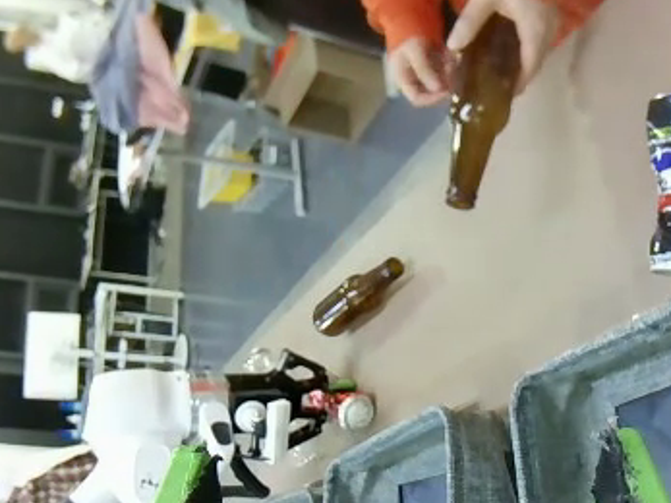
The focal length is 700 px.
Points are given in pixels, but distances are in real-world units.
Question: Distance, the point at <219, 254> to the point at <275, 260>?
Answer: 1.10 metres

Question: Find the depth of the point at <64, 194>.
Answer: 5.91 metres

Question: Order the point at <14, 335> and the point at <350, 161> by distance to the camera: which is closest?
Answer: the point at <350, 161>

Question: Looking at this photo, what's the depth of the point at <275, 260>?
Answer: 3.71 metres

